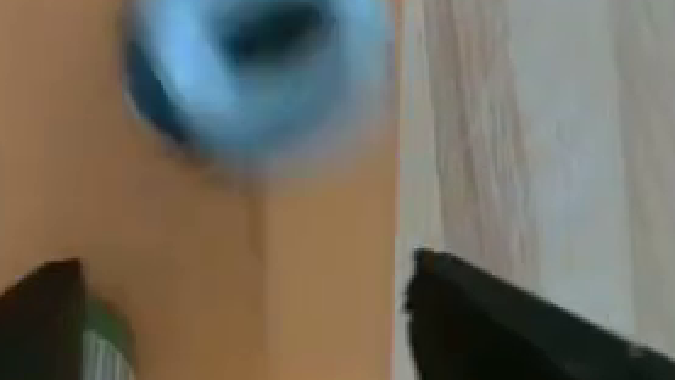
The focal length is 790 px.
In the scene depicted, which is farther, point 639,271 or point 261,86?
point 639,271

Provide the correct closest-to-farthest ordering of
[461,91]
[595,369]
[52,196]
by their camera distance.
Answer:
[595,369] < [52,196] < [461,91]

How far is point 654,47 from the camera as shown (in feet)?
0.688

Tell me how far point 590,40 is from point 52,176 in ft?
0.438

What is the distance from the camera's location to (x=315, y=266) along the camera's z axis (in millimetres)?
193

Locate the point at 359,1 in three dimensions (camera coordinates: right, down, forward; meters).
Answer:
(0.002, -0.021, 0.089)

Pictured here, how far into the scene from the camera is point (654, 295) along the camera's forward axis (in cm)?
21.7

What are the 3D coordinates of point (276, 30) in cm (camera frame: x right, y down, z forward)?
(-0.7, -1.7, 8.6)

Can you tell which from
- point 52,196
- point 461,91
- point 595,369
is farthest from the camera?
point 461,91

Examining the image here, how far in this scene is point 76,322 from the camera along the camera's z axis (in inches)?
3.64

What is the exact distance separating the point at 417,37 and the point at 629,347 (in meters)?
0.122

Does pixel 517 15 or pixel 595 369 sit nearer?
pixel 595 369

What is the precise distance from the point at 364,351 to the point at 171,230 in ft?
0.182

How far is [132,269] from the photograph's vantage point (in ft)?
0.600

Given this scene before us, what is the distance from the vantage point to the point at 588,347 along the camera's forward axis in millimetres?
83

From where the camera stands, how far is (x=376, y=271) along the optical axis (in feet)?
0.649

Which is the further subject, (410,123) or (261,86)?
(410,123)

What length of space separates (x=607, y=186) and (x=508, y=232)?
0.027 m

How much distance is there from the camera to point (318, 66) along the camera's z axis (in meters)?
0.088

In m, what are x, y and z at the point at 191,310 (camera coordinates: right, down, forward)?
(-0.035, 0.029, 0.187)

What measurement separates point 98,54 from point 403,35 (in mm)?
72

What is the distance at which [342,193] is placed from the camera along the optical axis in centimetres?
19.3
